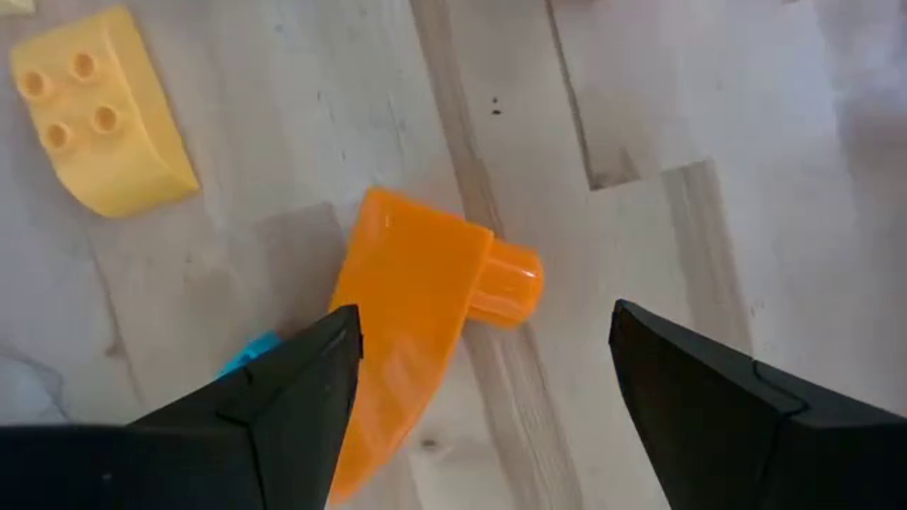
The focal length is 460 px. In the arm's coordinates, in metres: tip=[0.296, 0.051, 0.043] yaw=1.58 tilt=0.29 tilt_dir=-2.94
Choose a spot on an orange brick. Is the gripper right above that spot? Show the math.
Orange brick: at (418, 319)
Spot straight below the gripper: (492, 306)
Error right in the picture ≈ -0.021 m
Error up in the picture ≈ -0.003 m
Picture right, in the arm's axes = (cos(yaw), sin(yaw)) = (cos(1.58), sin(1.58)) = (-0.009, 1.000)
Picture up, in the arm's axes = (-sin(yaw), cos(yaw)) = (-1.000, -0.009)
Move = error right × picture right + error up × picture up = -0.021 × (-0.009, 1.000) + (-0.003) × (-1.000, -0.009) = (0.003, -0.021) m
Target = tip + move = (0.296, 0.051) + (0.003, -0.021) = (0.299, 0.030) m
Distance to move = √(0.003² + (-0.021)²) = 0.021 m
Lined up (within 0.02 m)? 0.021 ≥ 0.02, so no
